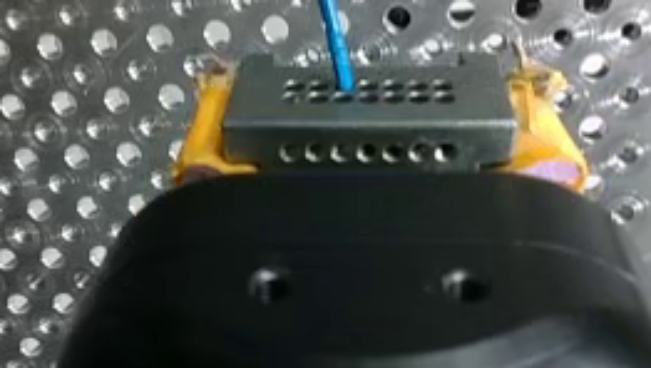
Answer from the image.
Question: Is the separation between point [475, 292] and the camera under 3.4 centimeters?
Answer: No.

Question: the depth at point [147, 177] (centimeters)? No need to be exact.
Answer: ~27 centimeters.

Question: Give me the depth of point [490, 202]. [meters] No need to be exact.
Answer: ~0.09 meters.

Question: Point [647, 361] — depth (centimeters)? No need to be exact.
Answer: ~8 centimeters.

